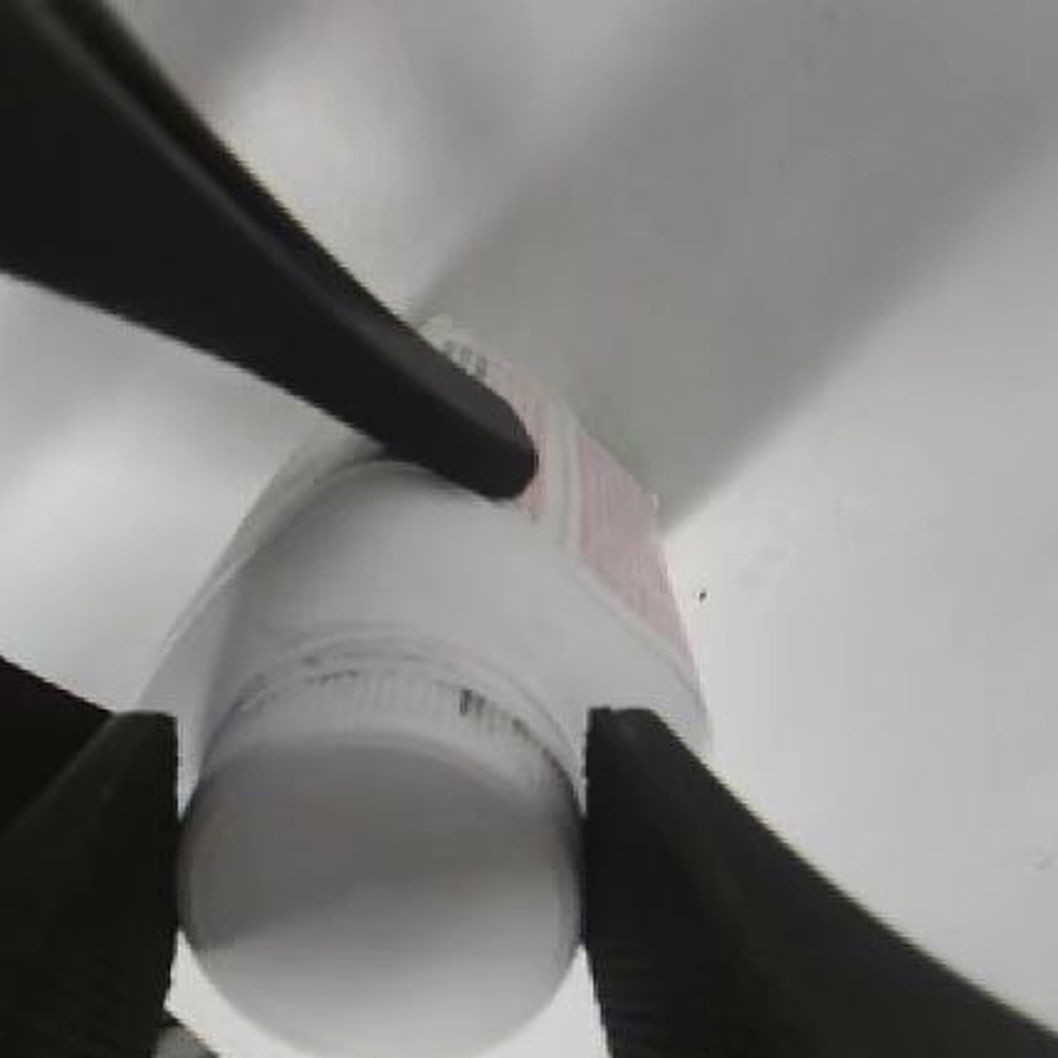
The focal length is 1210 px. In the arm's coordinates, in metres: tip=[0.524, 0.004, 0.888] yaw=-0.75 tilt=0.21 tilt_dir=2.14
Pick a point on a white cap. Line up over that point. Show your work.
White cap: at (381, 888)
Where the gripper would land: (387, 802)
Gap right in the picture: about 0.001 m
Gap up in the picture: about 0.000 m
Picture right, in the arm's axes = (cos(yaw), sin(yaw)) = (cos(-0.75), sin(-0.75)) = (0.732, -0.682)
Picture up, in the arm's axes = (-sin(yaw), cos(yaw)) = (0.682, 0.732)
Move = gap right * picture right + gap up * picture up = 0.001 * (0.732, -0.682) + 0.000 * (0.682, 0.732) = (0.001, -0.001) m
Goal = tip + move = (0.524, 0.004) + (0.001, -0.001) = (0.525, 0.003) m
Length of the move = sqrt(0.001^2 + (-0.001)^2) = 0.001 m
Lined up to begin with (within 0.02 m)? 0.001 < 0.02, so yes
